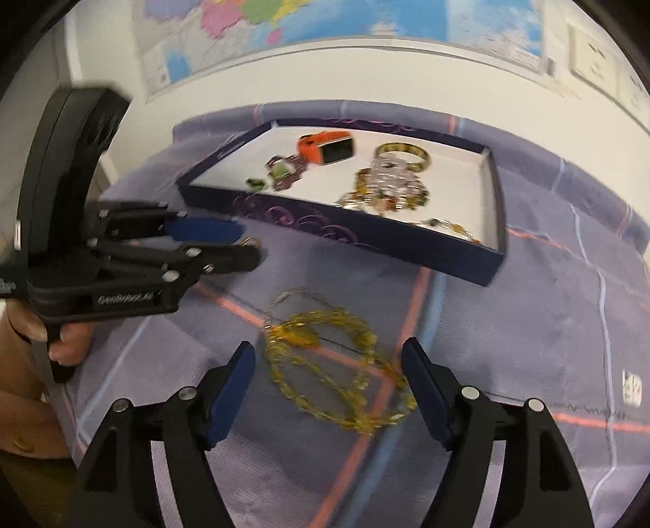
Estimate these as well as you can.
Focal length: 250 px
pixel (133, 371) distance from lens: 121 millimetres
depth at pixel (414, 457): 85 millimetres
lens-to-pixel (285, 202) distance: 166 millimetres
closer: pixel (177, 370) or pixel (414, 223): pixel (177, 370)
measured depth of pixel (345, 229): 160 millimetres
